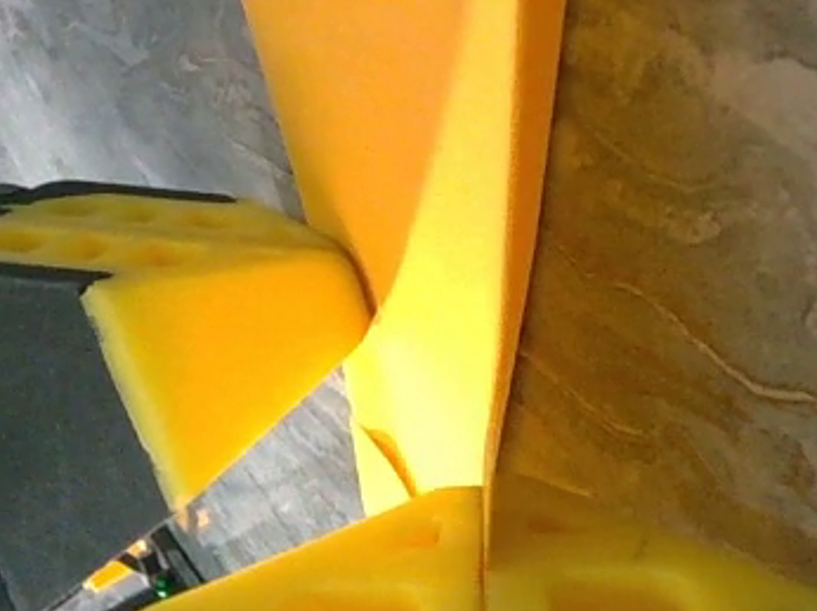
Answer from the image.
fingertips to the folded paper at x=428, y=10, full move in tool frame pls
left by 0.006 meters / up by 0.045 meters / forward by 0.029 meters
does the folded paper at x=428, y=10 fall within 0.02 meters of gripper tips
no
